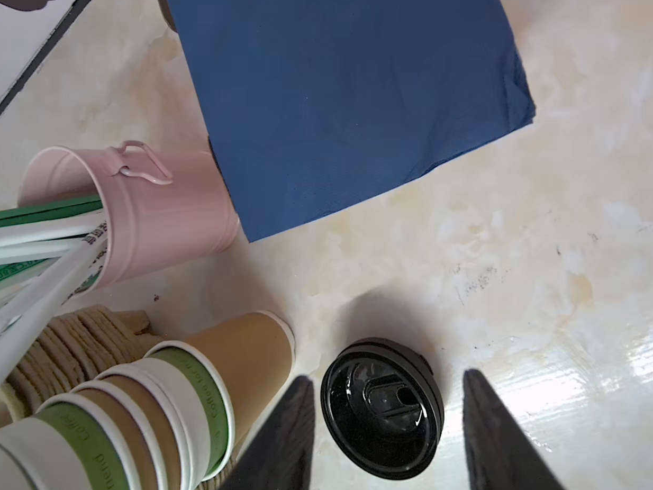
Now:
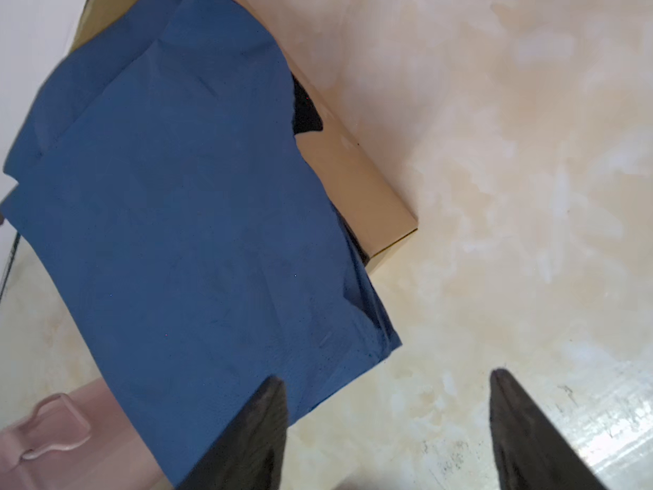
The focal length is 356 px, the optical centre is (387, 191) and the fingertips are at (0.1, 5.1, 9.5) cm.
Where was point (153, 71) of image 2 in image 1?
out of view
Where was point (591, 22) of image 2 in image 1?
out of view
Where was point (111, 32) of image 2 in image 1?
out of view
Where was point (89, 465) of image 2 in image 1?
[169, 205]
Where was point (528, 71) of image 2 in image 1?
out of view
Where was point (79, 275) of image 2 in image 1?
[210, 33]
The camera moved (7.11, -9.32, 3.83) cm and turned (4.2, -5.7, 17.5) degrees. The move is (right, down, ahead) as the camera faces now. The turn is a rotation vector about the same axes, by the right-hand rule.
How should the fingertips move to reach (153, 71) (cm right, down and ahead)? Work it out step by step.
Same point in image 1: out of view, so can't triangulate
Depth by eye ≈ 19.6 cm
Right of the camera ≈ -12.9 cm
Down from the camera ≈ -6.2 cm
From the fingertips = (right, down, depth) - fingertips = (-12.9, -6.2, 19.6) - (0.1, 5.1, 9.5) = (-13.0, -11.3, 10.1) cm
Is that point where the fingertips would close? no
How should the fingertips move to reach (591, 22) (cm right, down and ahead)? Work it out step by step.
Same point in image 1: out of view, so can't triangulate
Depth by eye ≈ 15.7 cm
Right of the camera ≈ 9.0 cm
Down from the camera ≈ -7.0 cm
From the fingertips = (right, down, depth) - fingertips = (9.0, -7.0, 15.7) - (0.1, 5.1, 9.5) = (8.9, -12.1, 6.2) cm
Is that point where the fingertips would close? no
